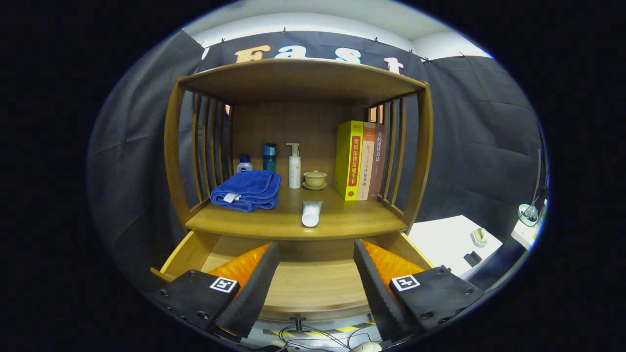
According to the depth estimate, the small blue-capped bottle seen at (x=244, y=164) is 55.1 cm from the camera.
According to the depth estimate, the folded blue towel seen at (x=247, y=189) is 40.0 cm from the camera.
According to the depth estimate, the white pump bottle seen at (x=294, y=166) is 57.8 cm from the camera.
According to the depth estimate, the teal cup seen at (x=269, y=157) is 55.7 cm from the camera.
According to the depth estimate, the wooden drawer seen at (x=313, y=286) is 29.0 cm from the camera.
